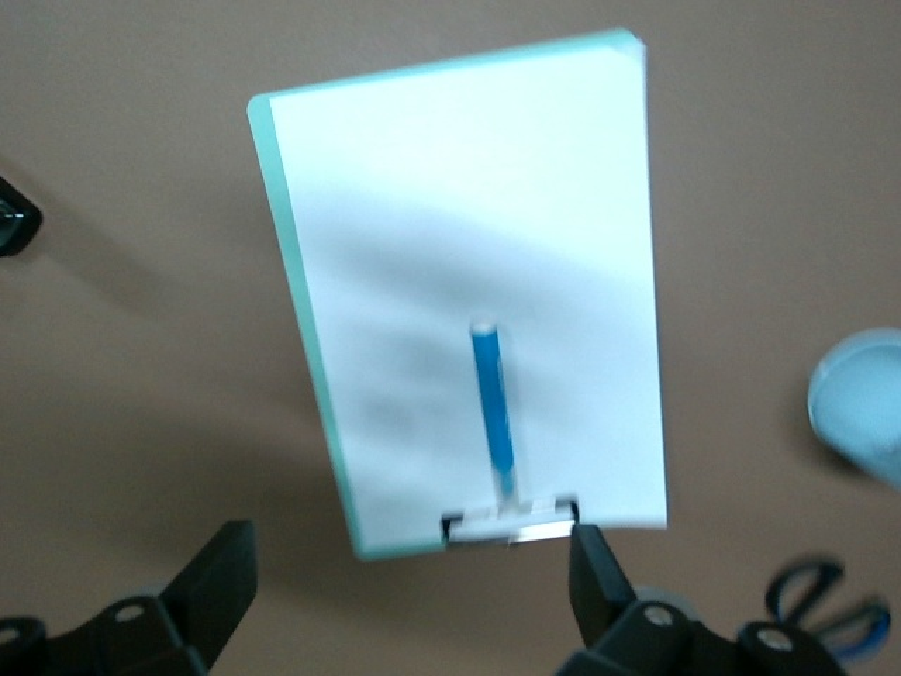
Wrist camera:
Q: left or right to line up w/ the scissors @ (x=855, y=633)?
A: Right.
Q: Estimate the distance between the fingertips and the blue marker @ (x=486, y=345). [millimeters] Roughly is fine.
A: 189 mm.
Q: Report the distance the scissors @ (x=855, y=633) lies ahead of the fingertips along the gripper's heading. [millimeters] Roughly is fine.
A: 219 mm.
Q: Up or down, in the image from the gripper's camera, to point the fingers at the scissors @ (x=855, y=633)?
A: Down.
